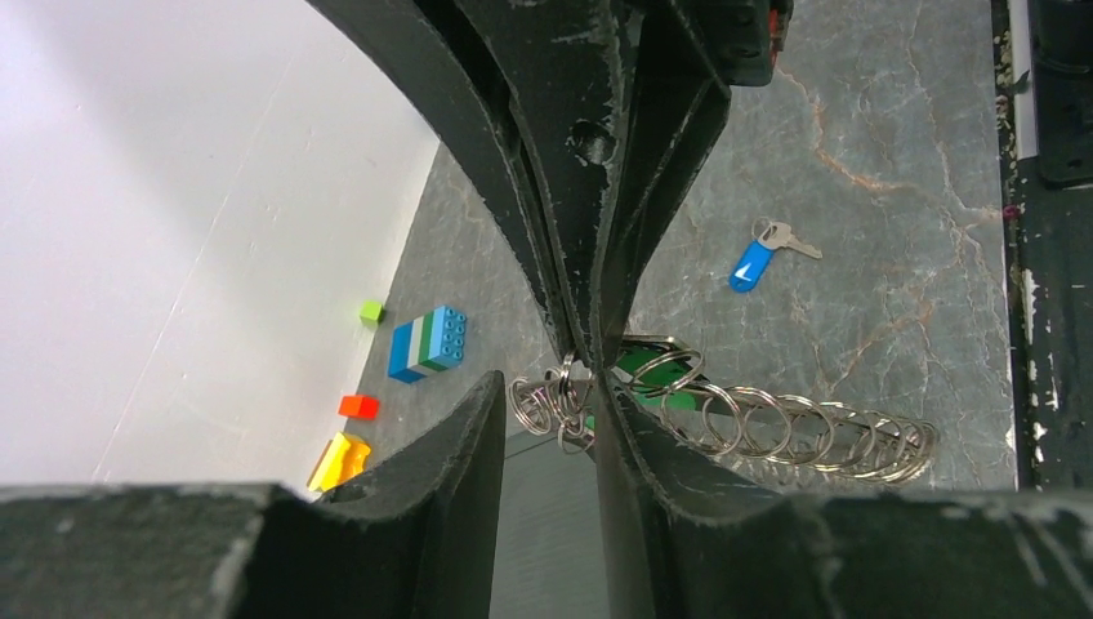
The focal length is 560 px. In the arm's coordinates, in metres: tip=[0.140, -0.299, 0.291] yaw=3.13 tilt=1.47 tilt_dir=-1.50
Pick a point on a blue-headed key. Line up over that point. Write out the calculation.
Blue-headed key: pixel (776, 237)
Going straight down, the gripper lands at: (851, 529)
Offset right in the picture: about 0.006 m, ignoring height (the point only appears left of the landing spot because of the viewpoint)
Offset up in the picture: about 0.215 m
Picture right, in the arm's axes = (cos(yaw), sin(yaw)) = (cos(3.13), sin(3.13)) = (-1.000, 0.012)
Picture up, in the arm's axes = (-sin(yaw), cos(yaw)) = (-0.012, -1.000)
Move = offset right * picture right + offset up * picture up = 0.006 * (-1.000, 0.012) + 0.215 * (-0.012, -1.000) = (-0.009, -0.215) m
Goal = tip + move = (0.140, -0.299) + (-0.009, -0.215) = (0.131, -0.514) m
Distance to move = sqrt((-0.009)^2 + (-0.215)^2) = 0.215 m
Lined up before moving (within 0.02 m)? 0.215 >= 0.02, so no
